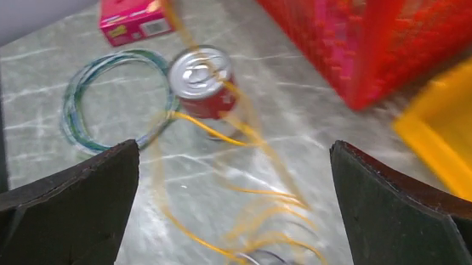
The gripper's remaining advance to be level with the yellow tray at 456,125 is 14.2 cm.
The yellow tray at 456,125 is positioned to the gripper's right.
